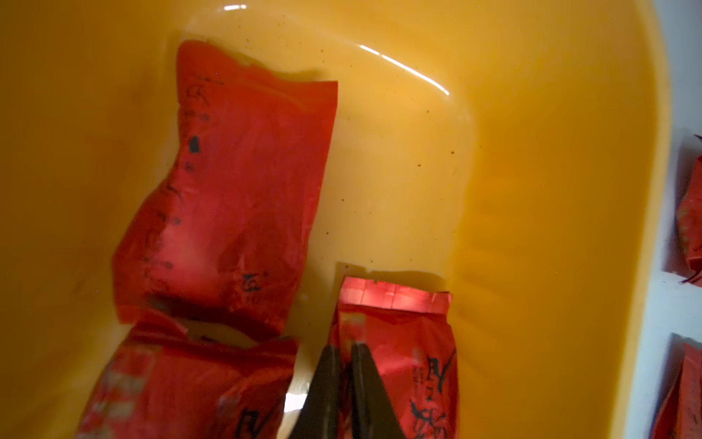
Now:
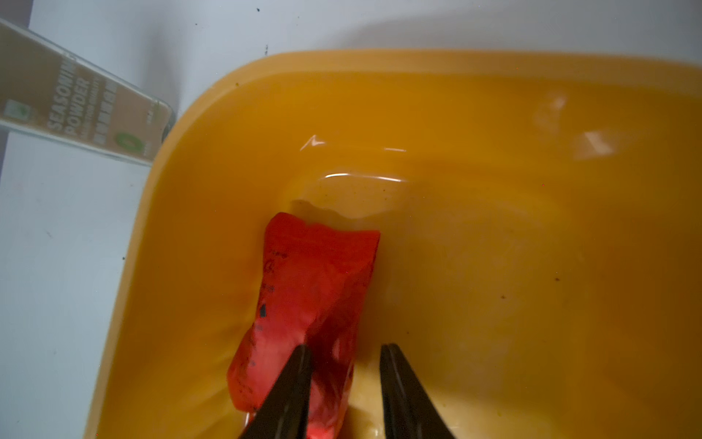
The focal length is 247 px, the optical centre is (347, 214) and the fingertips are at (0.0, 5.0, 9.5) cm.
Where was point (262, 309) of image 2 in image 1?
[192, 142]
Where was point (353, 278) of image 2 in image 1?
[317, 125]
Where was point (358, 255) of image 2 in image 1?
[318, 101]
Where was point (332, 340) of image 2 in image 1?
[292, 195]
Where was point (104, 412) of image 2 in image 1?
out of view
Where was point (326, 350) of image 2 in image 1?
[283, 206]
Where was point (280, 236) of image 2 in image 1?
[206, 61]
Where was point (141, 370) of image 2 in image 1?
out of view
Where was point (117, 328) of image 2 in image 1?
out of view
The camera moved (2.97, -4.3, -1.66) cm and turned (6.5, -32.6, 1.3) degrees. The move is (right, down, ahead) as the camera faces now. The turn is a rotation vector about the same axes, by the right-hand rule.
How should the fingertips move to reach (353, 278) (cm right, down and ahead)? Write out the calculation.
Same point in image 1: (317, 125)
Lens distortion: small
Corrected for the turn = (317, 125) rotated by (-6.5, 32.6, -1.3) degrees = (462, 148)
Parallax in y = 148 - 278 = -130 px
Pixels from centre = 148 - 214 = -66 px
Depth = (focal length × move down - pixels from centre × move ahead) / parallax = (247 × (-4.3) - (-66) × (-1.66)) / (-130) = (-1062.1 - 109.56) / (-130) = -1171.66 / (-130) = 9.0 cm
Right of the camera = (x - centre x) × depth / focal length = (353 - 347) × 9.0 / 247 = 0.2 cm
Down from the camera = (y - centre y) × depth / focal length = (278 - 214) × 9.0 / 247 = 2.3 cm
Offset = (right, down, depth) - fingertips = (0.2, 2.3, 9.0) - (0.0, 5.0, 9.5) = (0.2, -2.7, -0.5) cm
Between the fingers? no
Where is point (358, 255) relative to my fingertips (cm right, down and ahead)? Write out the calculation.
Same point in image 1: (318, 101)
Lens distortion: small
Corrected for the turn = (318, 101) rotated by (-6.5, 32.6, -1.3) degrees = (462, 124)
Parallax in y = 124 - 255 = -131 px
Pixels from centre = 124 - 214 = -90 px
Depth = (focal length × move down - pixels from centre × move ahead) / parallax = (247 × (-4.3) - (-90) × (-1.66)) / (-131) = (-1062.1 - 149.4) / (-131) = -1211.5 / (-131) = 9.2 cm
Right of the camera = (x - centre x) × depth / focal length = (358 - 347) × 9.2 / 247 = 0.4 cm
Down from the camera = (y - centre y) × depth / focal length = (255 - 214) × 9.2 / 247 = 1.5 cm
Offset = (right, down, depth) - fingertips = (0.4, 1.5, 9.2) - (0.0, 5.0, 9.5) = (0.4, -3.5, -0.3) cm
Between the fingers? no
